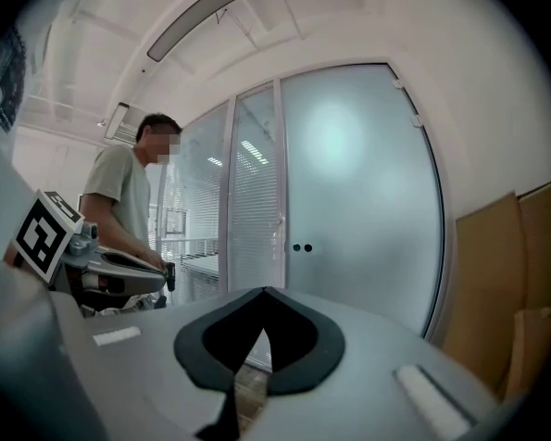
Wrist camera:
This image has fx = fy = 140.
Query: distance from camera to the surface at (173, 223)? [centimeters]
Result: roughly 119.0 cm
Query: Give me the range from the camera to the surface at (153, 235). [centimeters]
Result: roughly 132.6 cm
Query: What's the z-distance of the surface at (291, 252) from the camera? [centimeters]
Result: roughly 73.8 cm
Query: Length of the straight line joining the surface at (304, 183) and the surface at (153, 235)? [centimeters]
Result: roughly 175.6 cm
